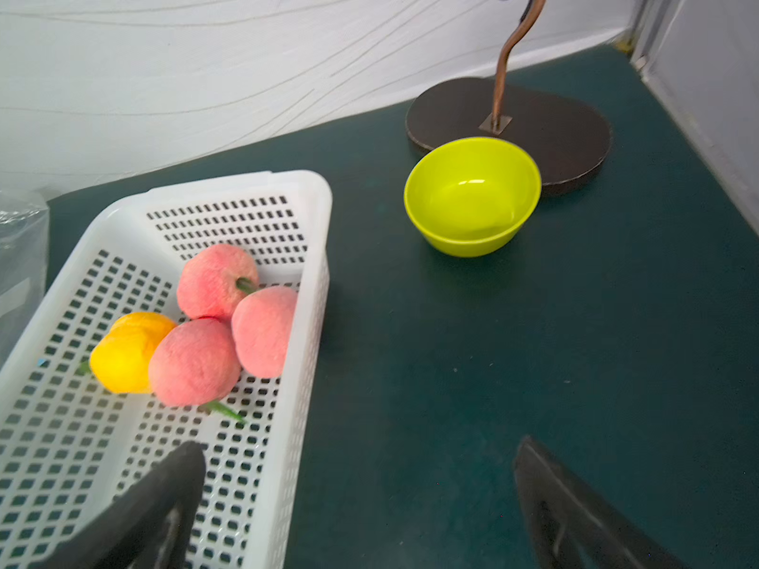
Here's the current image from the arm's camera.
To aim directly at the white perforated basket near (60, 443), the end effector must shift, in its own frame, down.
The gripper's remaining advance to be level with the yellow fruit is 15.7 cm.
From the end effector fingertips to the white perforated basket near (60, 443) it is 33.0 cm.
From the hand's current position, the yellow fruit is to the left.
